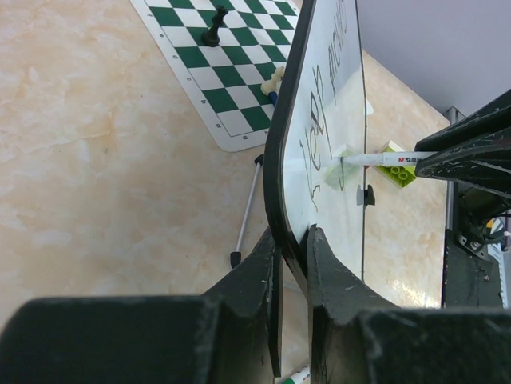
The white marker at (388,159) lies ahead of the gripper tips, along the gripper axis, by 9 cm.
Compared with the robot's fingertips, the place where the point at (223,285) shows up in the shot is lower.
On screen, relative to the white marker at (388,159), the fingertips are lower.
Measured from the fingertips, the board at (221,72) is 38 cm away.
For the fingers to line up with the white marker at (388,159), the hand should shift 7 cm to the right.
